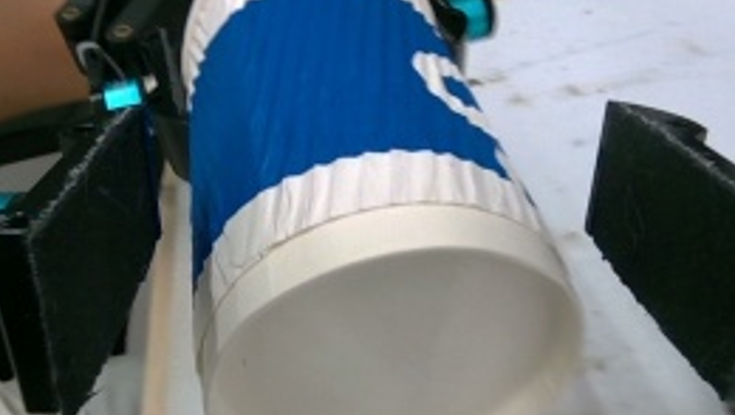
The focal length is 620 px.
1. ok so pixel (572, 396) and pixel (176, 354), which one is further away from the camera in this shot
pixel (176, 354)
2. Need the farther of pixel (377, 156) and pixel (640, 348) from the camera.
pixel (640, 348)
3. Looking at this photo, what's the depth of pixel (343, 128), in m? Leave out the unit.
0.098
4. What's the straight distance from pixel (230, 328) over to pixel (572, 396), in m? Leave out the unit.
0.200
5. Does the camera see pixel (168, 323) from a shorter distance than pixel (230, 328)? Answer yes or no.
No.
6. How far off is pixel (640, 348) from pixel (168, 323), in m? Leave out the unit.
0.223
